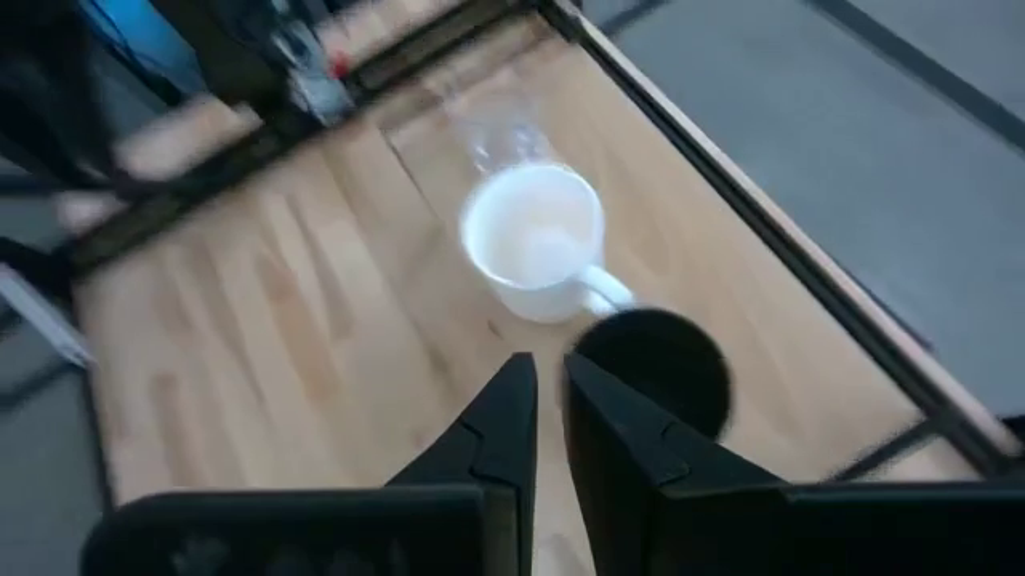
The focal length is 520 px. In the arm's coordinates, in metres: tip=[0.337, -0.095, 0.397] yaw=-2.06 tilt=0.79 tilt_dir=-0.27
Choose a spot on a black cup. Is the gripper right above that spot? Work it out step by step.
Black cup: at (646, 344)
Spot straight below the gripper: (615, 481)
Offset right in the image ≈ 0.025 m
Offset up in the image ≈ 0.051 m
Image right, in the arm's axes = (cos(yaw), sin(yaw)) = (cos(-2.06), sin(-2.06)) = (-0.470, -0.883)
Image up, in the arm's axes = (-sin(yaw), cos(yaw)) = (0.883, -0.470)
Move = offset right × image right + offset up × image up = 0.025 × (-0.470, -0.883) + 0.051 × (0.883, -0.470) = (0.033, -0.046) m
Goal = tip + move = (0.337, -0.095) + (0.033, -0.046) = (0.370, -0.141) m
Length of the move = √(0.033² + (-0.046)²) = 0.057 m
Lined up (within 0.02 m)? 0.057 ≥ 0.02, so no
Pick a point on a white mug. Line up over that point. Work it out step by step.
White mug: at (532, 223)
Spot straight below the gripper: (615, 481)
Offset right in the image ≈ -0.040 m
Offset up in the image ≈ 0.161 m
Image right, in the arm's axes = (cos(yaw), sin(yaw)) = (cos(-2.06), sin(-2.06)) = (-0.470, -0.883)
Image up, in the arm's axes = (-sin(yaw), cos(yaw)) = (0.883, -0.470)
Move = offset right × image right + offset up × image up = -0.040 × (-0.470, -0.883) + 0.161 × (0.883, -0.470) = (0.161, -0.040) m
Goal = tip + move = (0.337, -0.095) + (0.161, -0.040) = (0.498, -0.135) m
Length of the move = √(0.161² + (-0.040)²) = 0.166 m
Lined up already (within 0.02 m)? 0.166 ≥ 0.02, so no
